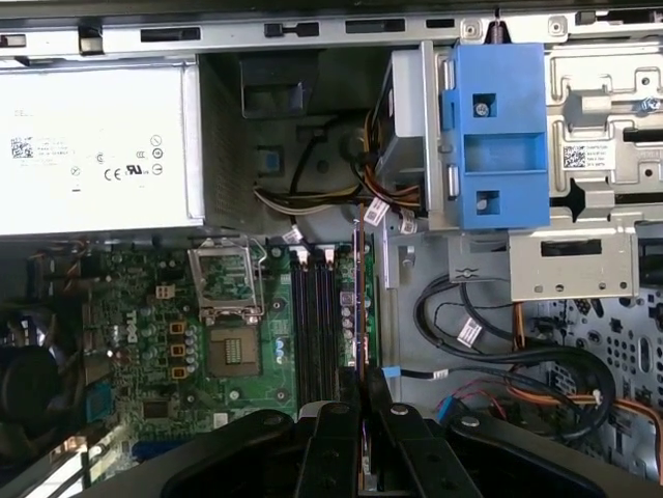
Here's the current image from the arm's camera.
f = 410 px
> The blue drive bracket — how wide is it in reality? [mm]
45
> How long is the blue drive bracket? [mm]
82
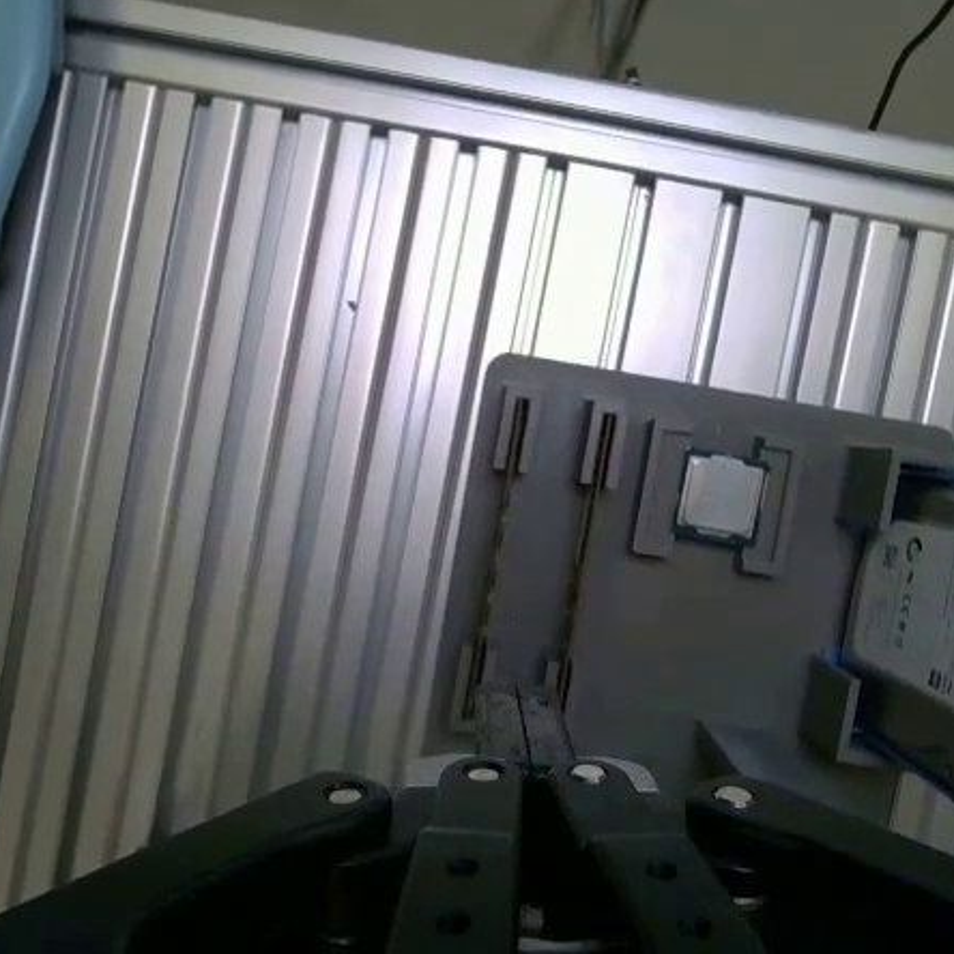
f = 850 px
> The square processor — how wide is it in reality? [mm]
33
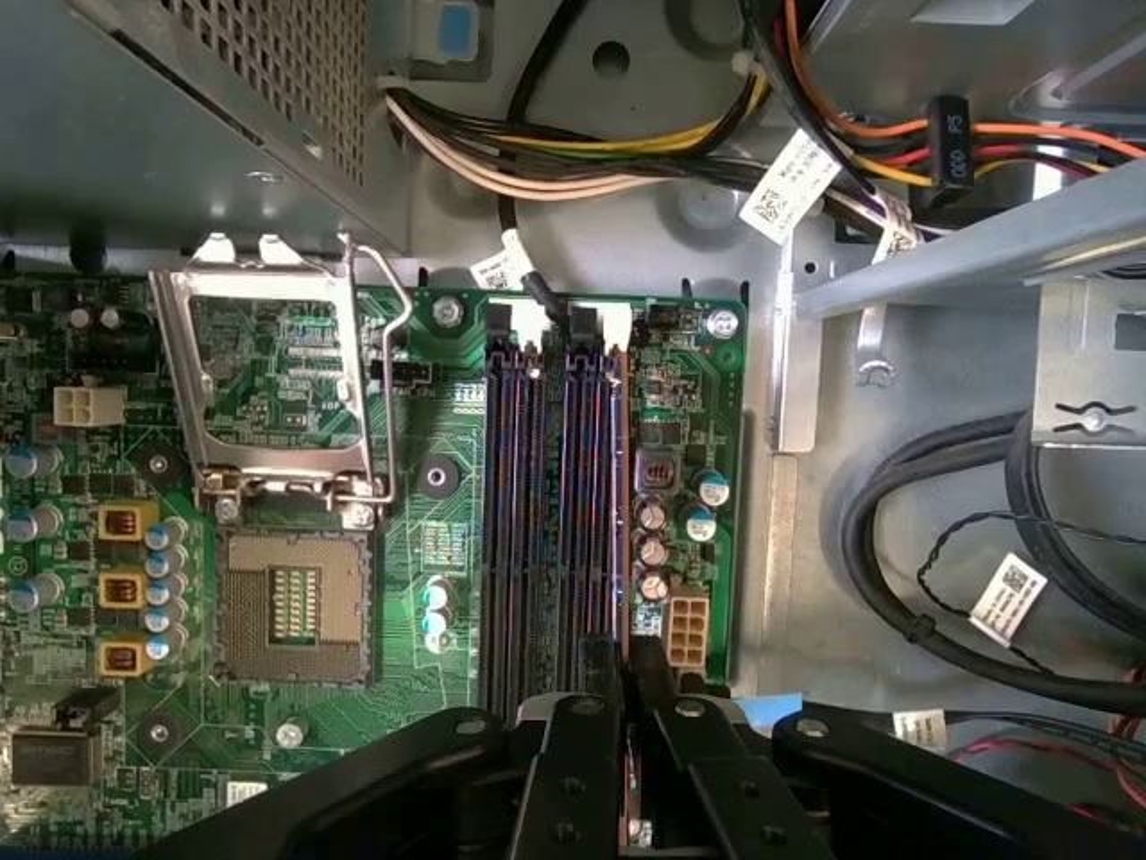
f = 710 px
> The CPU socket — how wide is it in reality? [mm]
40
